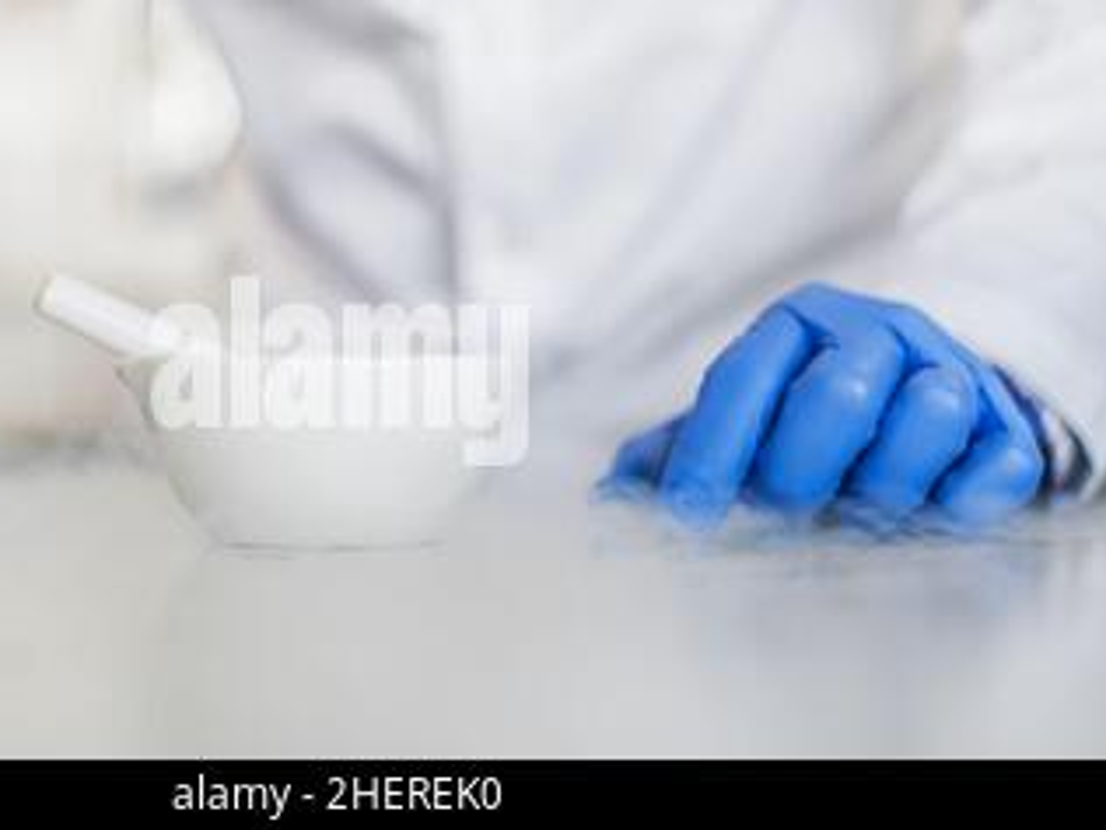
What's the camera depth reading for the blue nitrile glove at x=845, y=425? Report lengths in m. 0.941
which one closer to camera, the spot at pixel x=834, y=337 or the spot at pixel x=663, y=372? spot at pixel x=834, y=337
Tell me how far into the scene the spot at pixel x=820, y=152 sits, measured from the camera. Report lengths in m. 1.227
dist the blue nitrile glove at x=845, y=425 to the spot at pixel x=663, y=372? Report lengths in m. 0.246
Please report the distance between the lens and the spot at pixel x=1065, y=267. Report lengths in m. 1.080
